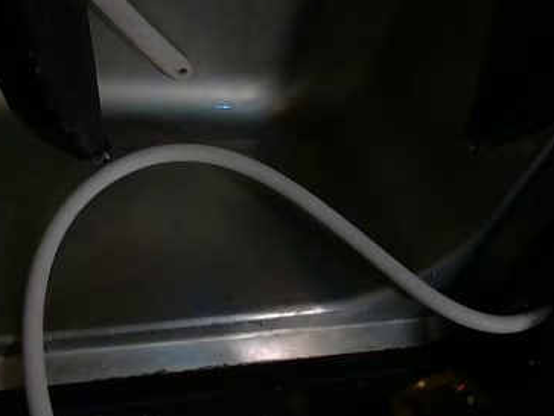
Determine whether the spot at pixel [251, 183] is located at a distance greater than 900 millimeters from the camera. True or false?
False
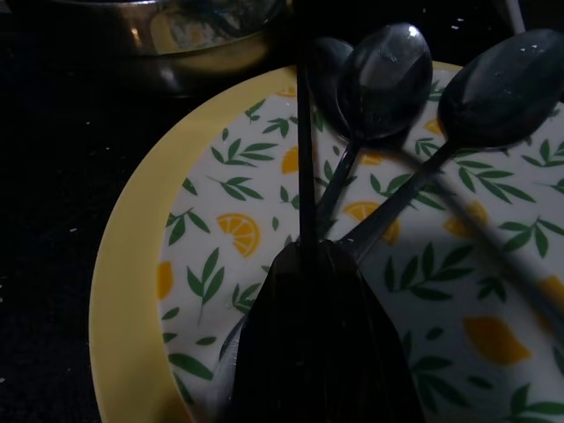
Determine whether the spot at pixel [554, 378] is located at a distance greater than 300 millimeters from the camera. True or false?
False
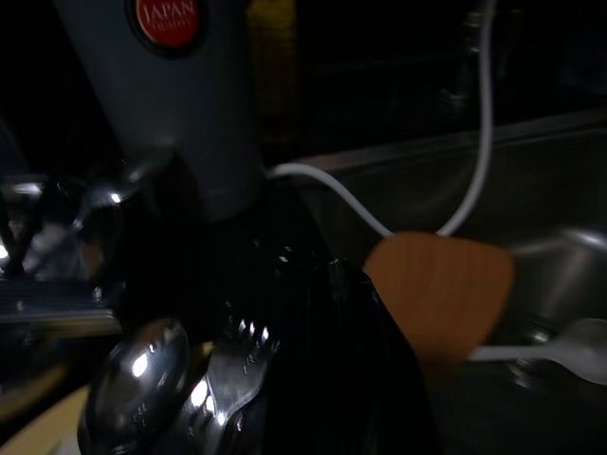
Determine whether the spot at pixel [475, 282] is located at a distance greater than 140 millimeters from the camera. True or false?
True
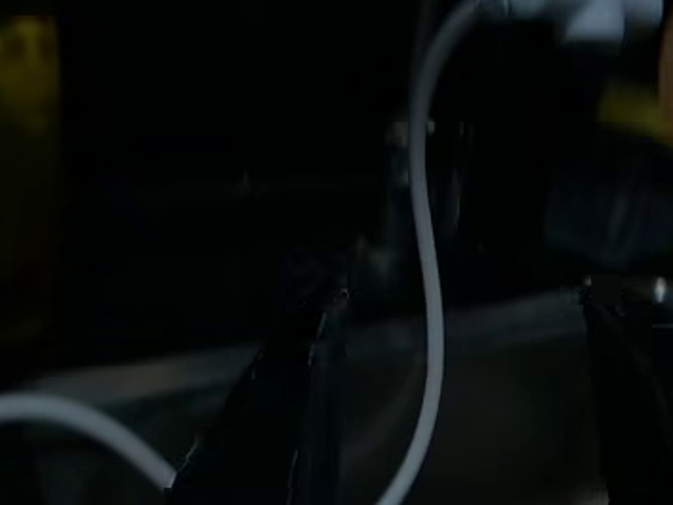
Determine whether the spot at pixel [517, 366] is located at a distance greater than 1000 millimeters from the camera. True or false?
False
